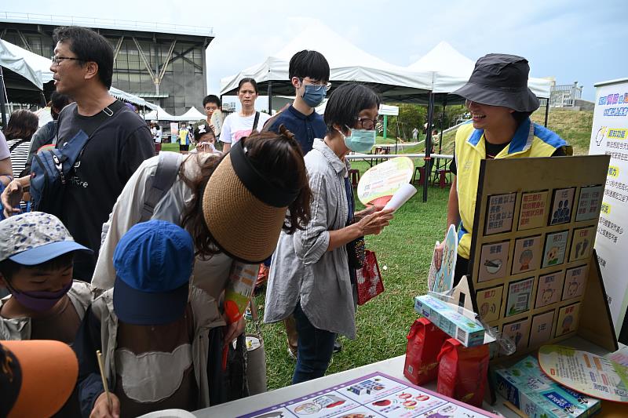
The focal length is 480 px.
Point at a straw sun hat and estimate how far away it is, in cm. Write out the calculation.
Position in the image: (245, 207)
Opposite edges: (235, 143), (256, 262)
Apparent size = √((256 - 235)² + (262 - 143)²) = 121 px
Physical size ≈ 30.0 cm
Depth = focal length · physical size / apparent size = 480 · 30.0 / 121 = 119.0 cm
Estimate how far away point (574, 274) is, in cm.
166.3
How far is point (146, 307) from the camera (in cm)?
114.7
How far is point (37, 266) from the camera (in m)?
1.362
